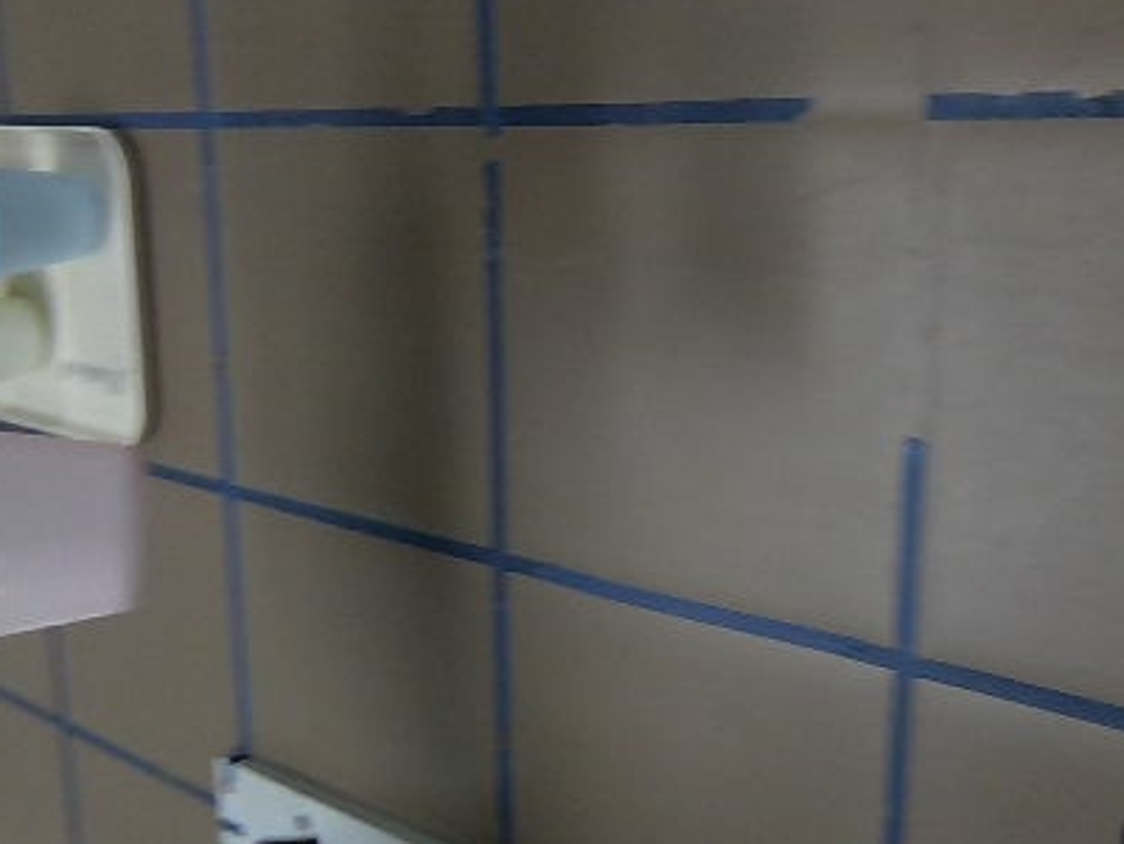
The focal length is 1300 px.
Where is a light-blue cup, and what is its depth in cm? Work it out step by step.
Pixel: (9, 222)
Edge pixels: (22, 172), (22, 270)
Apparent size = 270 - 172 = 98 px
Physical size ≈ 6.4 cm
Depth = focal length × physical size / apparent size = 1300 × 6.4 / 98 = 84.9 cm
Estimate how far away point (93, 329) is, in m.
0.921
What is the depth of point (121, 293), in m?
0.890
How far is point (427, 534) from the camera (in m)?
0.749
